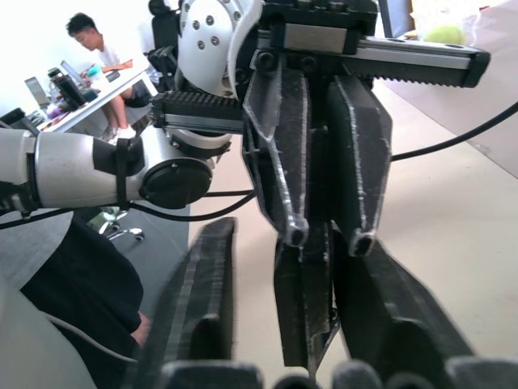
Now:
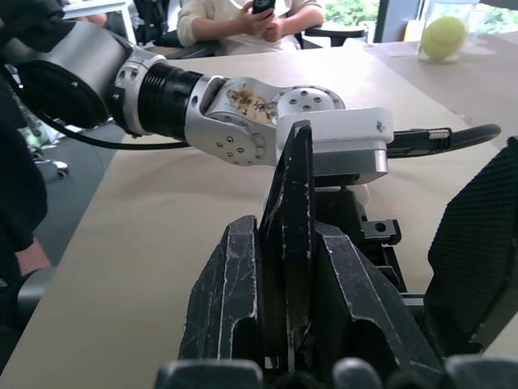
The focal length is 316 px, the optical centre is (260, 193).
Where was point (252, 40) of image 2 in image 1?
hidden
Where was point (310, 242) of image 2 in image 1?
on the gripper
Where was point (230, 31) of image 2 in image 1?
hidden
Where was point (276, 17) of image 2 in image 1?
hidden
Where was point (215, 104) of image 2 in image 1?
moved
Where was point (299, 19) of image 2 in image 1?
hidden
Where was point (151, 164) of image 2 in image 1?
hidden
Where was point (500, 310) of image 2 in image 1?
on the gripper
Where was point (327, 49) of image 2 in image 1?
hidden
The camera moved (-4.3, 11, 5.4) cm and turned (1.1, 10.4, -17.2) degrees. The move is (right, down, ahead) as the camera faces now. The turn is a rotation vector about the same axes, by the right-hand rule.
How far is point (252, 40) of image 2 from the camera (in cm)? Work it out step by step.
Match in image 1: hidden, so can't triangulate
Depth ≈ 111.0 cm
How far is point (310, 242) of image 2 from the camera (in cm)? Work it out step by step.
Match in image 1: it moves with the camera, so can't triangulate
Depth ≈ 7.3 cm
